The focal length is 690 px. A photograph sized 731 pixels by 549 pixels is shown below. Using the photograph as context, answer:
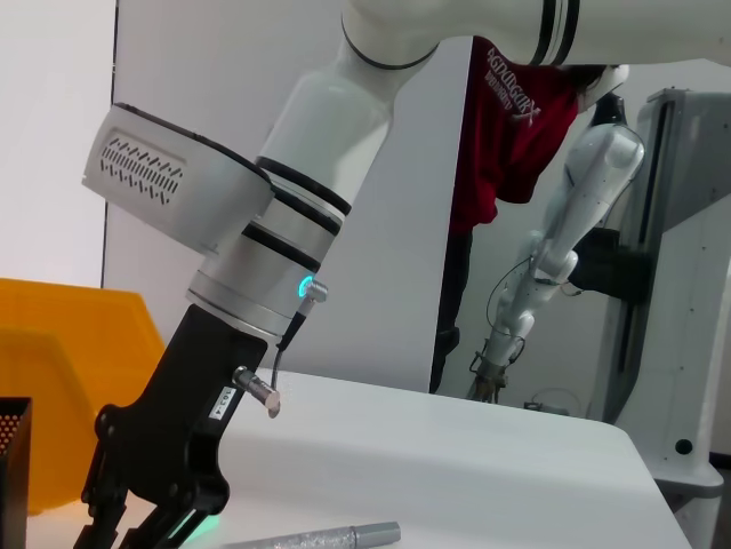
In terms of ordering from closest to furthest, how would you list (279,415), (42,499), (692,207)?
(42,499) → (279,415) → (692,207)

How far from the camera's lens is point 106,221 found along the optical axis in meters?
0.828

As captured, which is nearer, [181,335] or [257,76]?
[181,335]

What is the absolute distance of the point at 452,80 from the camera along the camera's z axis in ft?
2.518

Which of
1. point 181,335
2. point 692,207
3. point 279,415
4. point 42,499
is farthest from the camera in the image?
point 692,207

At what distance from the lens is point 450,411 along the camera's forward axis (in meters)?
0.713

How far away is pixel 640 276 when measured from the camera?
6.404 ft

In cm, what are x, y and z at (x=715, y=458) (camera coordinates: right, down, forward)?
(129.4, 65.4, 254.3)

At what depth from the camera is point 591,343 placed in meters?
2.419

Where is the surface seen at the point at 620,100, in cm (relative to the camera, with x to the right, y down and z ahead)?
(74.8, -50.4, 199.7)

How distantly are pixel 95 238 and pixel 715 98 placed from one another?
1600mm

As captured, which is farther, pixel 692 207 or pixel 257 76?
pixel 692 207

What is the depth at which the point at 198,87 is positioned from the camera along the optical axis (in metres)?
0.795

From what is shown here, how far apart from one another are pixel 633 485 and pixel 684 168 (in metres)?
1.466

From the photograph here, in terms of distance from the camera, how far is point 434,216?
79.0cm

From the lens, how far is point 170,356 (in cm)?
32.6

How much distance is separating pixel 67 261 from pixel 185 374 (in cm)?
50.4

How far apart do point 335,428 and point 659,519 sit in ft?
0.888

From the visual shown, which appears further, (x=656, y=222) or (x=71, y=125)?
(x=656, y=222)

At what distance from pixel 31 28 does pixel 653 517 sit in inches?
26.47

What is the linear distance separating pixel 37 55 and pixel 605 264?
1.703m

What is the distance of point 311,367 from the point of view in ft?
2.691

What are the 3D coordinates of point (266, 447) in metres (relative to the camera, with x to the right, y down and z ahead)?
(-0.074, 0.139, 0.570)
